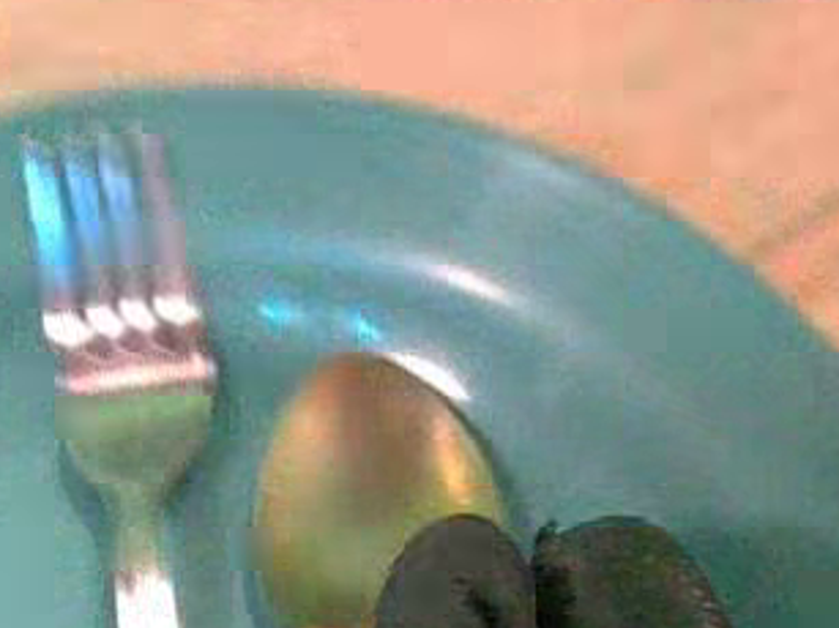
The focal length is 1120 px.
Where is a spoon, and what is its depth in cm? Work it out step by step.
Position in the image: (373, 457)
Opposite edges: (262, 594), (450, 403)
Apparent span = sqrt((450 - 262)^2 + (594 - 403)^2) = 268 px
Physical span ≈ 3.9 cm
Distance = focal length * physical span / apparent span = 1120 * 3.9 / 268 = 16.3 cm
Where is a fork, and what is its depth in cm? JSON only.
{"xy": [124, 320], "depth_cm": 17.7}
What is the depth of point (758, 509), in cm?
16.3
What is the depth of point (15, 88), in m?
0.232
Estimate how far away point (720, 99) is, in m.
0.240
